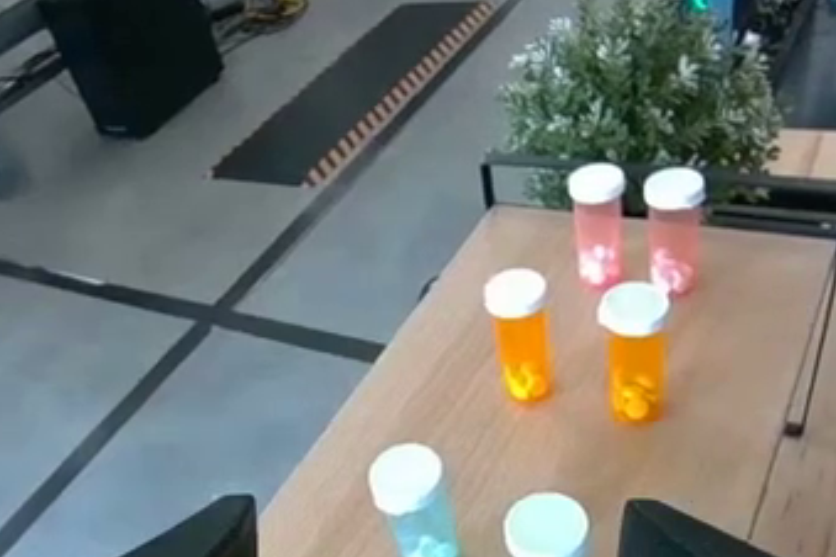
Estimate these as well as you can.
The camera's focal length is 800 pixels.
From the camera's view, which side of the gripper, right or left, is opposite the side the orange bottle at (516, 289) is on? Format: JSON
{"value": "left"}

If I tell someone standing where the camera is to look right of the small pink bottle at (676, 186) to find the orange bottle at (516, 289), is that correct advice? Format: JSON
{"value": "no"}

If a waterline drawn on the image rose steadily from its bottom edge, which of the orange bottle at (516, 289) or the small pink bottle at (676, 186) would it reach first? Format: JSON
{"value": "the orange bottle"}

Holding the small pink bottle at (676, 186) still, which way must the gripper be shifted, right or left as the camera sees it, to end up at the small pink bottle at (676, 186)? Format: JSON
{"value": "right"}

